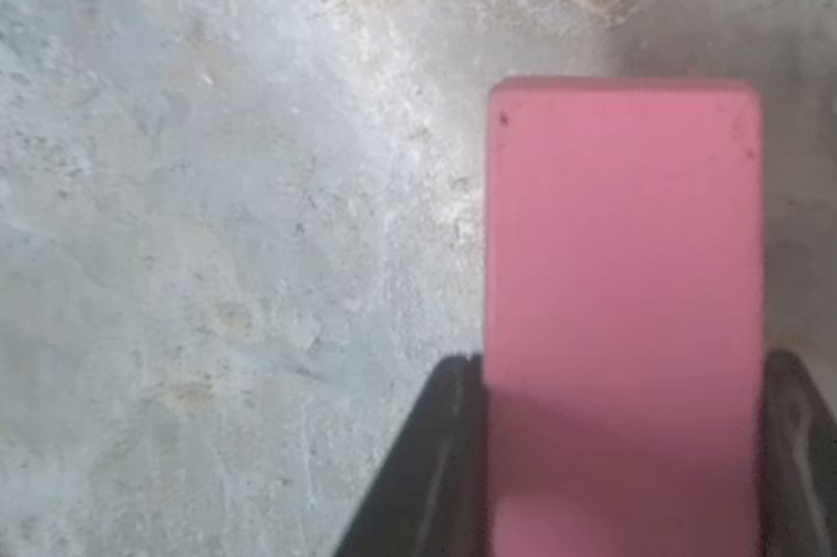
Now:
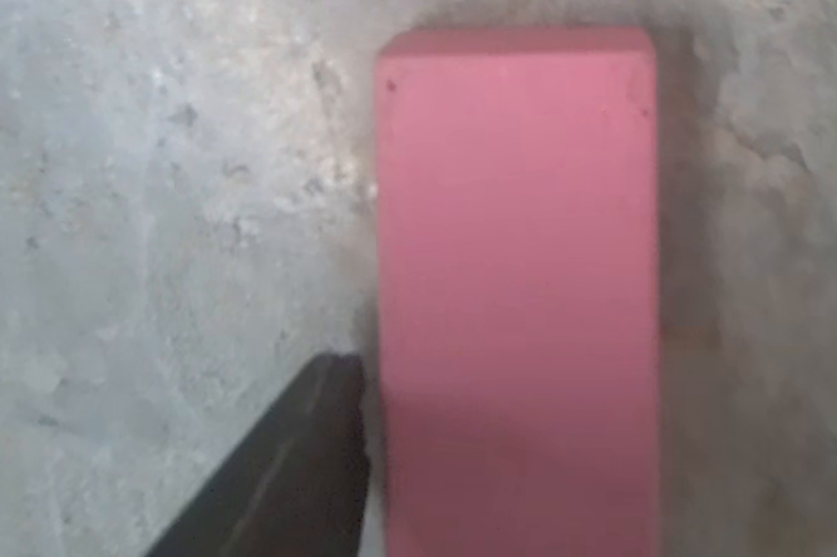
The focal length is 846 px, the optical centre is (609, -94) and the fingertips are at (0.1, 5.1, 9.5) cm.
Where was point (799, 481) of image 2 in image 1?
out of view
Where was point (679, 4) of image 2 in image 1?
[821, 69]
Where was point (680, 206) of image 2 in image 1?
[818, 239]
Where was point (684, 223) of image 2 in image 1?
[821, 253]
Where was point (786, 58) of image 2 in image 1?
out of view
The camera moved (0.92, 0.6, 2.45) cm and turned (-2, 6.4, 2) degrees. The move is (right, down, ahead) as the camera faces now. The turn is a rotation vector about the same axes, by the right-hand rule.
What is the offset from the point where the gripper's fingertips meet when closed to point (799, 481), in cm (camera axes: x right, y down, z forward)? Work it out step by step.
In image 1: out of view, so can't triangulate
Estimated depth ≈ 10.2 cm
Right of the camera ≈ 2.3 cm
Down from the camera ≈ 6.5 cm
From the fingertips = (right, down, depth) − fingertips = (2.3, 6.5, 10.2) − (0.1, 5.1, 9.5) = (2.2, 1.4, 0.7) cm
Between the fingers? maybe
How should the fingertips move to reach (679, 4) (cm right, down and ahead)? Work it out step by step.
In image 1: (821, 69)
Lens distortion: small
Corrected for the turn = (821, 69) rotated by (2, -6.4, -2) degrees = (727, 30)
Parallax in x = 727 − 679 = 48 px
Pixels from centre = 727 − 609 = 118 px
Depth = (focal length × move right − pixels from centre × move ahead) / parallax = (846 × 0.92 − 118 × 2.45) / 48 = (778.32 − 289.1) / 48 = 489.22 / 48 = 10.2 cm
Right of the camera = (x − centre x) × depth / focal length = (679 − 609) × 10.2 / 846 = 0.8 cm
Down from the camera = (y − centre y) × depth / focal length = (4 − (-94)) × 10.2 / 846 = 1.2 cm
From the fingertips = (right, down, depth) − fingertips = (0.8, 1.2, 10.2) − (0.1, 5.1, 9.5) = (0.7, -3.9, 0.7) cm
Between the fingers? no
